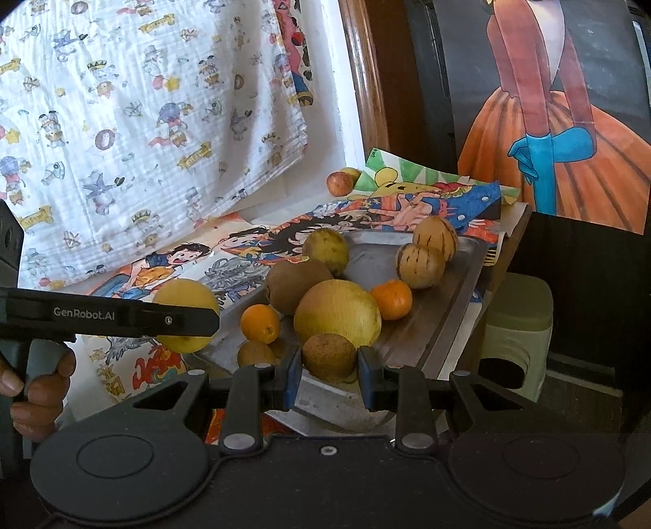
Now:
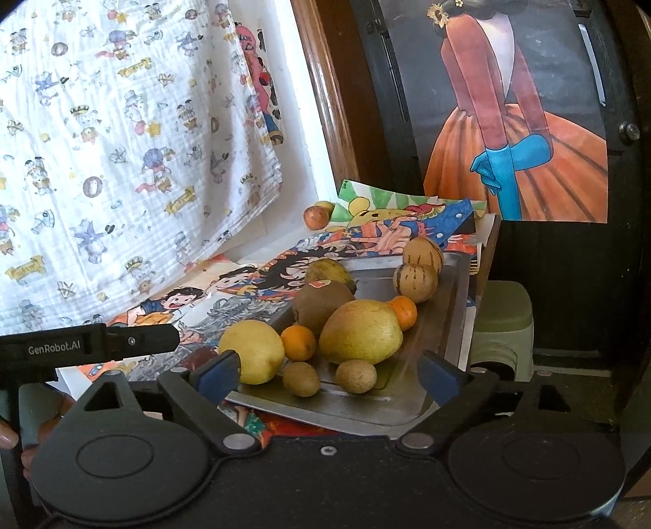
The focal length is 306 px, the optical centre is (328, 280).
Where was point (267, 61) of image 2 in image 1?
[301, 22]
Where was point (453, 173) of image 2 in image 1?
[490, 155]
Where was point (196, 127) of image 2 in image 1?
[218, 83]
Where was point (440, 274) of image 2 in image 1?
[451, 259]
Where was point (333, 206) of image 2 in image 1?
[359, 173]
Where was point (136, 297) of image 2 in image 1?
[141, 250]
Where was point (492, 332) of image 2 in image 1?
[509, 328]
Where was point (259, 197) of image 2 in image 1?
[280, 158]
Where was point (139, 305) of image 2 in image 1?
[144, 258]
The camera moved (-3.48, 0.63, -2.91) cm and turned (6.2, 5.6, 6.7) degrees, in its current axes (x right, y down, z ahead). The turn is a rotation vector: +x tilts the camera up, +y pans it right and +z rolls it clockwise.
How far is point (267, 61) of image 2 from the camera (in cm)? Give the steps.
Same point in image 1: (301, 22)
Lens distortion: too large to triangulate
Depth by eye ≈ 64.7 cm
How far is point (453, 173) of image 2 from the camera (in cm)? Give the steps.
Same point in image 1: (490, 155)
Lens distortion: too large to triangulate
Depth by eye ≈ 81.7 cm
